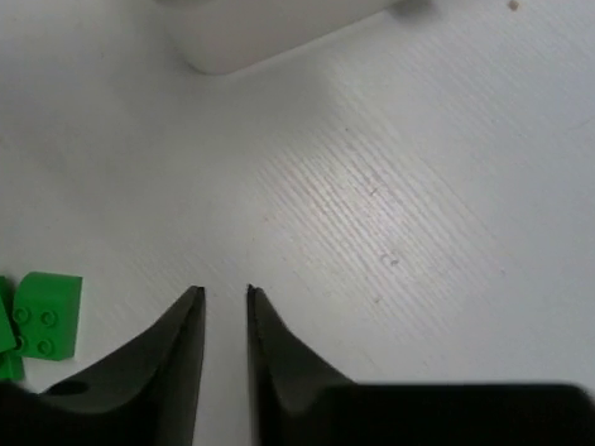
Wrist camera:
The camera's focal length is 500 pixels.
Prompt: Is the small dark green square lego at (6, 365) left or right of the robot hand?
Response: left

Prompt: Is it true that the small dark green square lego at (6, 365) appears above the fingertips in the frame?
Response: no

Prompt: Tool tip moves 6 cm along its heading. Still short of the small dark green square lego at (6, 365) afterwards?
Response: no

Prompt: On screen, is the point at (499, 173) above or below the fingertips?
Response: above

